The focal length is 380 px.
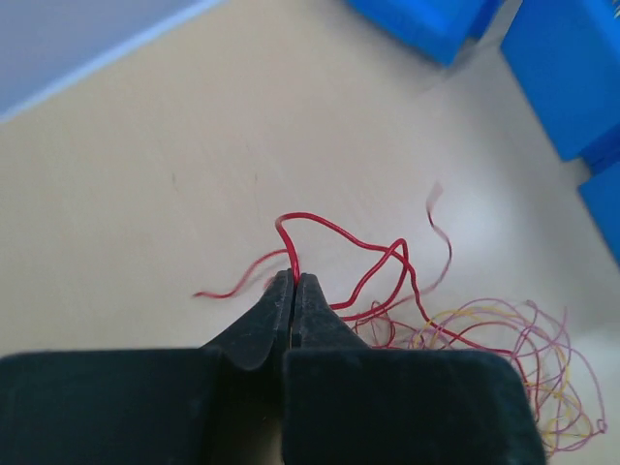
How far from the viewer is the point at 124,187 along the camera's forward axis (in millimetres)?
386

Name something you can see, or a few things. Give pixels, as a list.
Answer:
- red cable (337,230)

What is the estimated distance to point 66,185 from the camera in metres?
0.395

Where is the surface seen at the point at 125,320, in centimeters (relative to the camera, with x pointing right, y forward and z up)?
(-17.5, 35.2, -7.7)

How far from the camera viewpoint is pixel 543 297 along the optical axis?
31.8 centimetres

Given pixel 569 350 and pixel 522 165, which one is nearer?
pixel 569 350

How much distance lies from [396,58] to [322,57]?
0.078 metres

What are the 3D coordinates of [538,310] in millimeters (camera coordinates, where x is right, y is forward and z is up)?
(189, 316, -61)

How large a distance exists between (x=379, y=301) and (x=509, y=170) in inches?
6.73

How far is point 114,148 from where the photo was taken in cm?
39.9

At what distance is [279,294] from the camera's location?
0.115 m

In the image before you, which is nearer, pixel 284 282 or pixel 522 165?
pixel 284 282

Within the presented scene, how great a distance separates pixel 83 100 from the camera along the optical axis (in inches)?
16.46

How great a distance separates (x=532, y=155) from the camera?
0.348 m

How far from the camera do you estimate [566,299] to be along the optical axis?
0.315 metres

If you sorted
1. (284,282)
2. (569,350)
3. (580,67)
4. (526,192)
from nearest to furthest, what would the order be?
1. (284,282)
2. (580,67)
3. (569,350)
4. (526,192)

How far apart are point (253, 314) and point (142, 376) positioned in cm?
6.7

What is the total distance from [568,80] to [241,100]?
292mm
